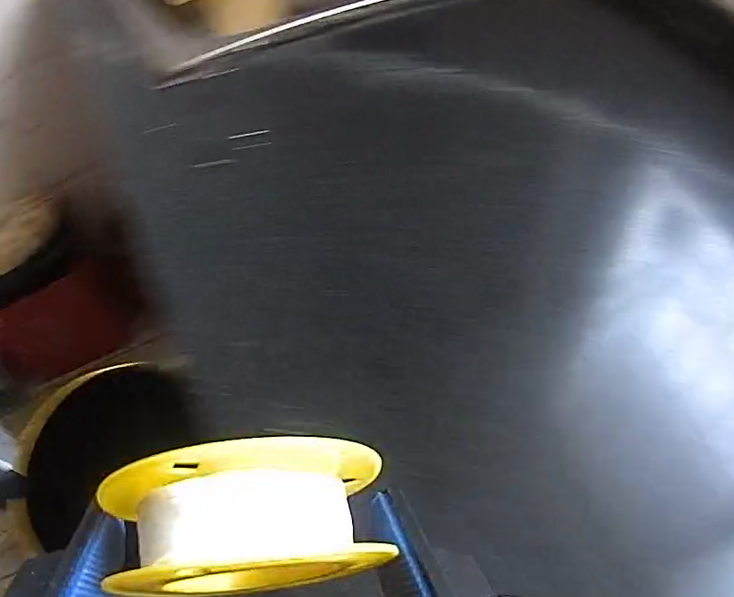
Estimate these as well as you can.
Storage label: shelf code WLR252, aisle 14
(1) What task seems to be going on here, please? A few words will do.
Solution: Moving a held spool
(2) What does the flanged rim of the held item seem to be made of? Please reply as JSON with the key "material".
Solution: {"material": "plastic"}
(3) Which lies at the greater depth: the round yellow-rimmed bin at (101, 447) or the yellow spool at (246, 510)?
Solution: round yellow-rimmed bin
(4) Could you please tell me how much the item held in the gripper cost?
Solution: Can't tell from the photo.
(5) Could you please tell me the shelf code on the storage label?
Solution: WLR252
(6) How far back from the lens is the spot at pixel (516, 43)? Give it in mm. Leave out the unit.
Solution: 363
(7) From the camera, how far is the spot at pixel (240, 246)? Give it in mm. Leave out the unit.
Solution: 270
